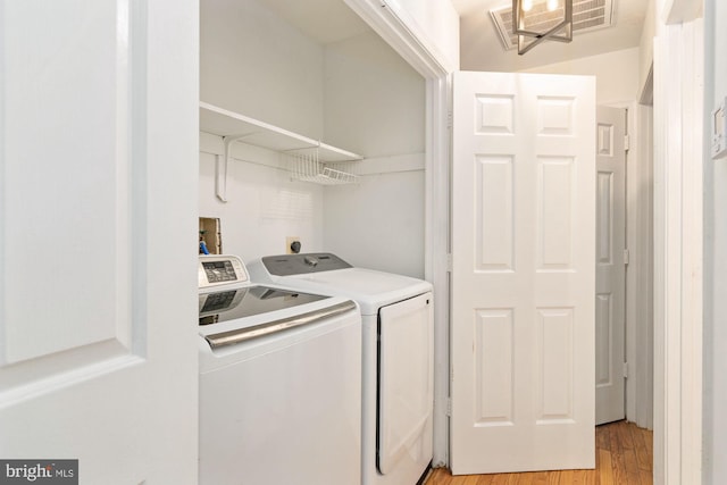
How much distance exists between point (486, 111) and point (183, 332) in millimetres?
1789

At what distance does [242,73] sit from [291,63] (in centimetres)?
43

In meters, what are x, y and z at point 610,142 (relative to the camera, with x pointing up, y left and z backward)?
(0.64, -1.58, -2.48)

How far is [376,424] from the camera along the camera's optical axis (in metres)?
1.47

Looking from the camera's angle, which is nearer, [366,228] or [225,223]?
[225,223]

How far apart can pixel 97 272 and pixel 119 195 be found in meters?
0.12

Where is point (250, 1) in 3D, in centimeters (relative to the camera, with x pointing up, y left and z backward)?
(123, 58, -198)

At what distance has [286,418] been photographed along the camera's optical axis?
40.6 inches

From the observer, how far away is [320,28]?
232cm

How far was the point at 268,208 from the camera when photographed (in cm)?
208

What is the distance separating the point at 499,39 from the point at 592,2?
522 millimetres

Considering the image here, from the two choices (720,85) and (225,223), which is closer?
(720,85)

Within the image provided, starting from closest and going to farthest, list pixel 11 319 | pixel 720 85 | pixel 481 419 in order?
1. pixel 11 319
2. pixel 720 85
3. pixel 481 419

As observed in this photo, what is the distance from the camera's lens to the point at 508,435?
199cm

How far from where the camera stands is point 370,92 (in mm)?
2375

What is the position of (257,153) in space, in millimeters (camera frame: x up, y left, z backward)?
(455, 545, -1988)

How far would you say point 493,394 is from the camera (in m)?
1.99

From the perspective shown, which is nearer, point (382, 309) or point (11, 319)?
point (11, 319)

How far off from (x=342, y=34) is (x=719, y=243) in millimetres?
2193

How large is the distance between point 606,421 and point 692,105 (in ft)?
6.54

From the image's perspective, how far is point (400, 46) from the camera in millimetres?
1687

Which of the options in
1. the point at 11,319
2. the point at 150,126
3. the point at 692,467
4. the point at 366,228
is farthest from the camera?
the point at 366,228

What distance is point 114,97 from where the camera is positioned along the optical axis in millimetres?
586
